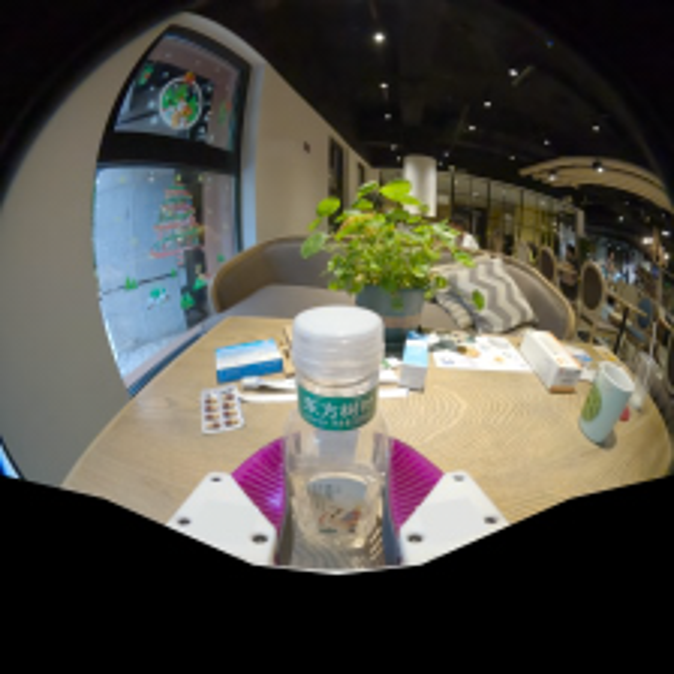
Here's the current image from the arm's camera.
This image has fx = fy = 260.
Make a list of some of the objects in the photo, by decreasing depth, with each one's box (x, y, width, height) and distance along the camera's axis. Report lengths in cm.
wooden chair: [539, 247, 21, 39]; 210.6 cm
gray sofa: [211, 238, 364, 102]; 151.1 cm
gray patterned pillow: [436, 289, 39, 42]; 125.0 cm
gray patterned pillow: [448, 259, 88, 75]; 107.2 cm
green potted plant: [301, 181, 174, 162]; 39.6 cm
blue medicine box: [217, 340, 66, 42]; 36.9 cm
white rectangular box: [400, 340, 27, 48]; 36.1 cm
white rectangular box: [521, 331, 60, 60]; 31.6 cm
pill blister pack: [202, 385, 42, 48]; 31.6 cm

